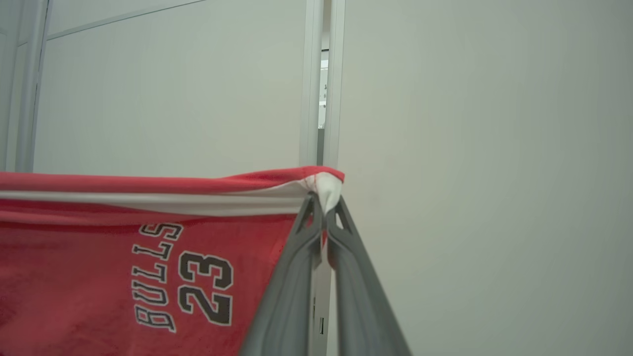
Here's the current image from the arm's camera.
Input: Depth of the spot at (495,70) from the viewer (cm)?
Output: 45.6 centimetres
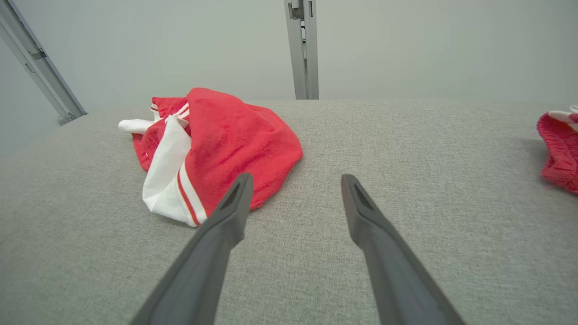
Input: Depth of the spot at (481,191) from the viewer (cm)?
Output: 19.4 centimetres
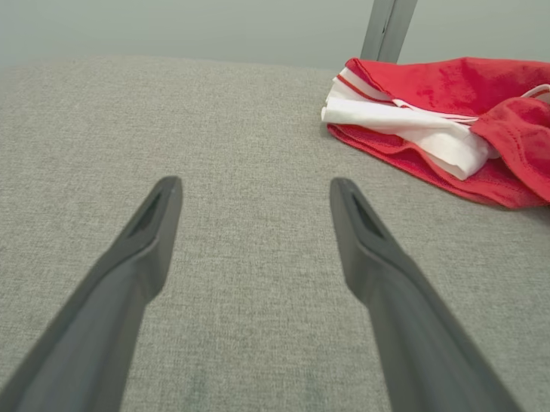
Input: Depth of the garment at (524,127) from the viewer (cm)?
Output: 24.0 centimetres
